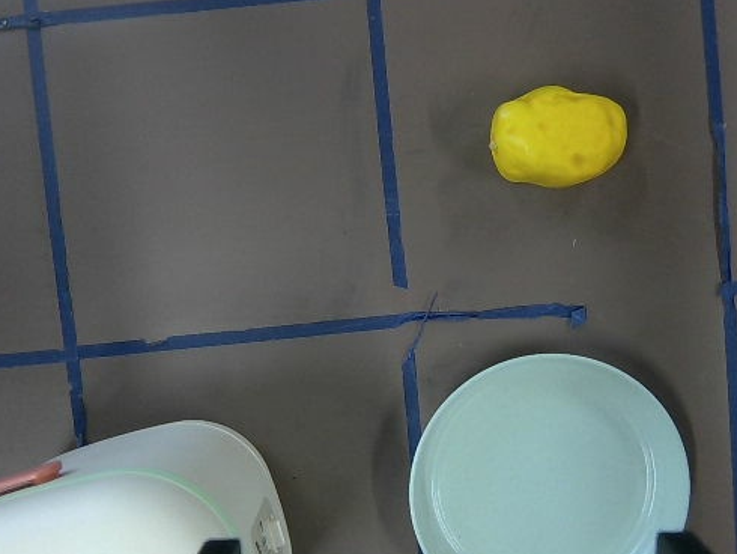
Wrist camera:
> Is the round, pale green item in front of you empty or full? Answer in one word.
Empty
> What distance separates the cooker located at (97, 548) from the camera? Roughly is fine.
0.34 m
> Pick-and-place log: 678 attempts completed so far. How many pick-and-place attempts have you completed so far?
678 attempts
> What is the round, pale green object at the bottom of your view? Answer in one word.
Plate
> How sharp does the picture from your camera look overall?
It is reasonably clear, though a little soft in fine detail.
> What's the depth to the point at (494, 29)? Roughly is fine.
0.50 m
